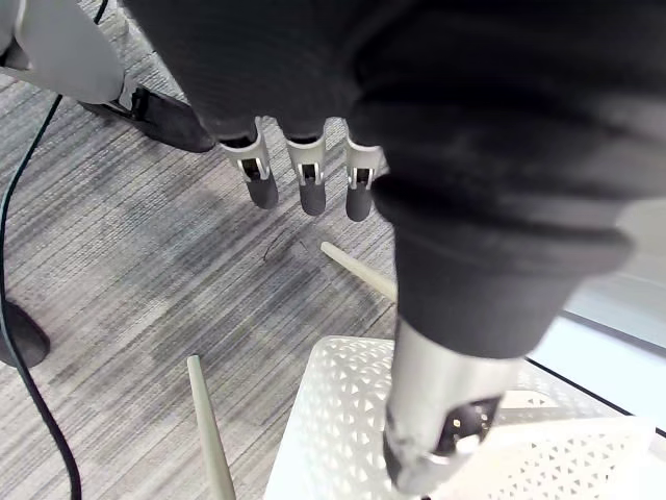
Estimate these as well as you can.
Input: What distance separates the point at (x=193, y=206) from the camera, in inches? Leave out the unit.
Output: 21.3
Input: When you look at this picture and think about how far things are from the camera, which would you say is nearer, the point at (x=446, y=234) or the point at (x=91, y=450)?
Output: point at (x=446, y=234)
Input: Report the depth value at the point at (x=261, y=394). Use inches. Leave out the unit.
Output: 27.4
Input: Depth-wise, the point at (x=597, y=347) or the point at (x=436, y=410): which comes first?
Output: point at (x=436, y=410)
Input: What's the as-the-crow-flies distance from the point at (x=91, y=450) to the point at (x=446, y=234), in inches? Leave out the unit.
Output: 30.9
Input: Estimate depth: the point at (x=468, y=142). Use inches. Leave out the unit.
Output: 1.8
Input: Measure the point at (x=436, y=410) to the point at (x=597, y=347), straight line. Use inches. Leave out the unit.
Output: 25.8
